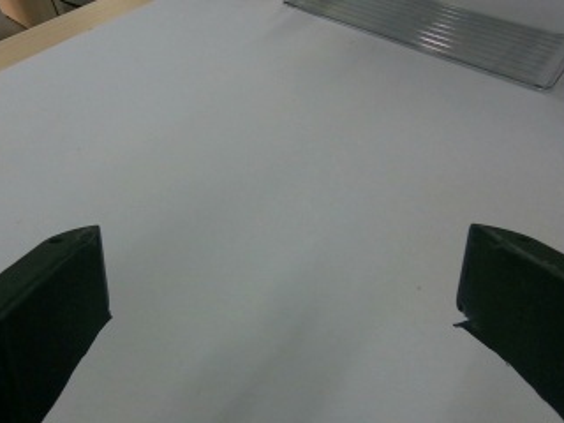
the spot at pixel (x=349, y=187) camera range: 9.4 inches.
camera distance the spot at pixel (x=314, y=237) minus the spot at pixel (x=215, y=319): 1.3 inches.
measured depth of the spot at pixel (x=148, y=231): 8.3 inches.
the spot at pixel (x=395, y=55) range from camera: 13.2 inches.
